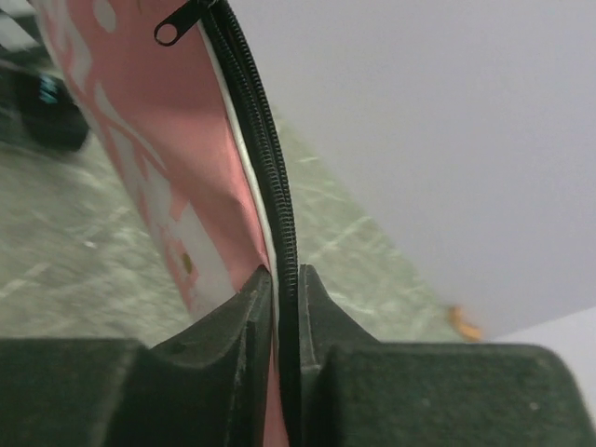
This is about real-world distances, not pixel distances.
What's the length of the vector from the point at 160,60 to the point at 258,370?
Answer: roughly 13.1 cm
The point at 463,294 or the point at 160,60, which one's closer?
Answer: the point at 160,60
I'd like to know which is nearer the camera: the point at 258,370 or the point at 530,321.
Answer: the point at 258,370
What is the distance between the camera and the point at 407,260?
Answer: roughly 80.0 cm
